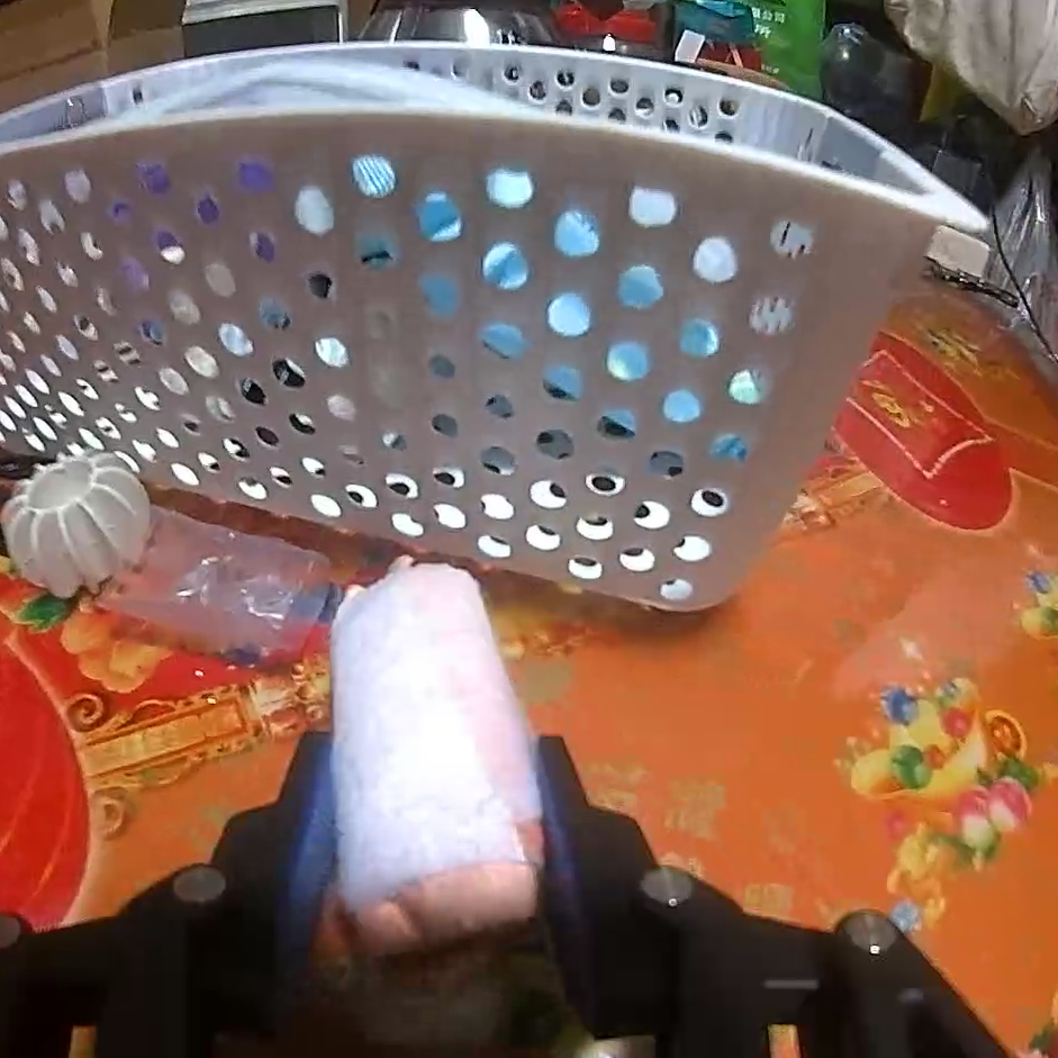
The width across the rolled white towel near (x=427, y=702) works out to 3.5 centimetres.
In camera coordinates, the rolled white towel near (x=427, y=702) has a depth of 11.7 centimetres.
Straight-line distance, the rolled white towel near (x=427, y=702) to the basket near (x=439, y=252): 7.8 centimetres.
